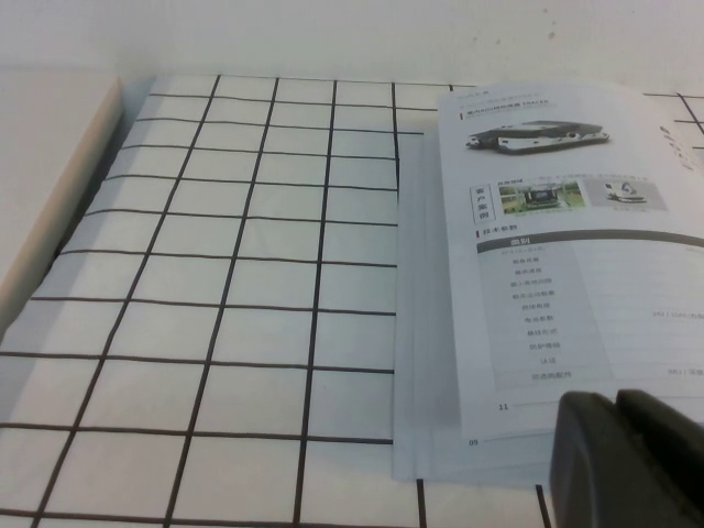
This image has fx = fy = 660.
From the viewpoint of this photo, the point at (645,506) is 76 mm away.
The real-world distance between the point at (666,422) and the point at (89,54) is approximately 539 mm.
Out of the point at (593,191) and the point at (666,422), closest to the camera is the point at (666,422).
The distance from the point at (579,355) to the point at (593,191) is 114 mm.
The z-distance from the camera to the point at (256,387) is 311 mm.
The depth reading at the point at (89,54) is 532 mm.
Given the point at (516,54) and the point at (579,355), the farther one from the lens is the point at (516,54).
